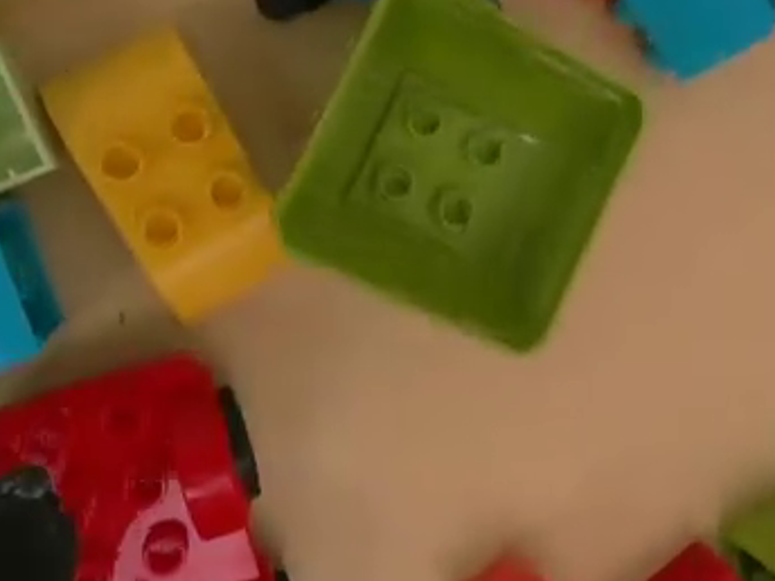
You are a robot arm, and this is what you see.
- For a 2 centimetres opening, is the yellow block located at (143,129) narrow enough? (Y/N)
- N
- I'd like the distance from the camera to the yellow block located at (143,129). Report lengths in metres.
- 0.192 metres
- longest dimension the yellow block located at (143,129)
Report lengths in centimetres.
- 6.1 centimetres
